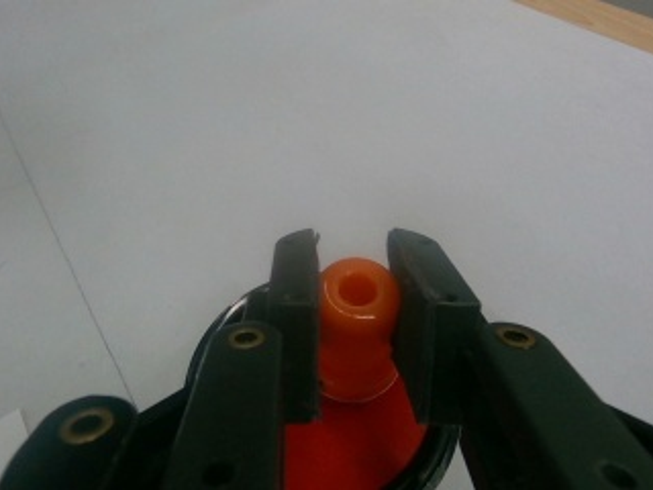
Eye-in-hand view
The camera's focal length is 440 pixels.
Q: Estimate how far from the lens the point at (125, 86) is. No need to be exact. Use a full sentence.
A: In camera coordinates, the point at (125, 86) has a depth of 22 cm.
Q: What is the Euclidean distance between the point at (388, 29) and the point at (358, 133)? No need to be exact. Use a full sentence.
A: The actual distance between the point at (388, 29) and the point at (358, 133) is close to 10 cm.
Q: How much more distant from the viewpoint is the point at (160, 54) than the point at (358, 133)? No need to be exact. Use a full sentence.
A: The extra depth of the point at (160, 54) over the point at (358, 133) is 4 cm.
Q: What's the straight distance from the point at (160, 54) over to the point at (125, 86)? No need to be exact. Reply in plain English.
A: Straight-line distance, the point at (160, 54) to the point at (125, 86): 3 cm.
